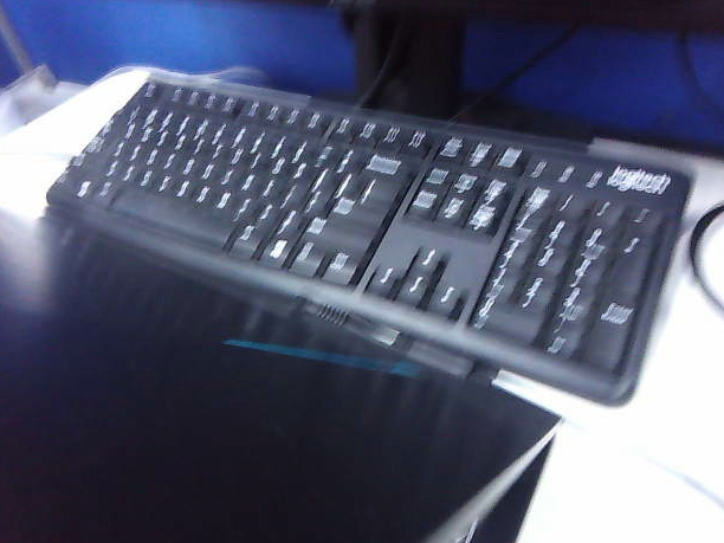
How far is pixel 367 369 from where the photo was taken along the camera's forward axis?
27.9 centimetres

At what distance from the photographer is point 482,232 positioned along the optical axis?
1.040 feet

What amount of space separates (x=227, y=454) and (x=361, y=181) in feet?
0.626

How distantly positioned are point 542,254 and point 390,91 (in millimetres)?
174

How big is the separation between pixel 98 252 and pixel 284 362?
174 mm

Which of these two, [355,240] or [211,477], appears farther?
[355,240]

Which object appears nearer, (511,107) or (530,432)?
(530,432)

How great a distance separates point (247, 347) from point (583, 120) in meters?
0.334

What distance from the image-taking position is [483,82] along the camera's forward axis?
18.33 inches

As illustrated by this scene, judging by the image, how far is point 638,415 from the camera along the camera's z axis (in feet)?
0.844

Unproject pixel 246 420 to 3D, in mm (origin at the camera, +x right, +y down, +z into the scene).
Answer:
(-57, 73, 267)

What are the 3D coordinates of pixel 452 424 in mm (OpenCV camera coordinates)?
(42, 71, 250)

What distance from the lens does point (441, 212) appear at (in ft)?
1.087

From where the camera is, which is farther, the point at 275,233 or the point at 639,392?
the point at 275,233

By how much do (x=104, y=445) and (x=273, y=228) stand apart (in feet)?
0.521

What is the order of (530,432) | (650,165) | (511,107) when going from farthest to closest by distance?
1. (511,107)
2. (650,165)
3. (530,432)

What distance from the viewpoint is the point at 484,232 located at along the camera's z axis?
316 mm

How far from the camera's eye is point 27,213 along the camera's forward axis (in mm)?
445

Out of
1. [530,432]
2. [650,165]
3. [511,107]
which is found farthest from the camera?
[511,107]

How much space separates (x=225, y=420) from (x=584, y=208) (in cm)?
22.8

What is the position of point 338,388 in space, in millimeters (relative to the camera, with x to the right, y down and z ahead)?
(-12, 59, 273)

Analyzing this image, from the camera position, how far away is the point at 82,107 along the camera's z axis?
0.584 metres

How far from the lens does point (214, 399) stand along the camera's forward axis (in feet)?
0.912
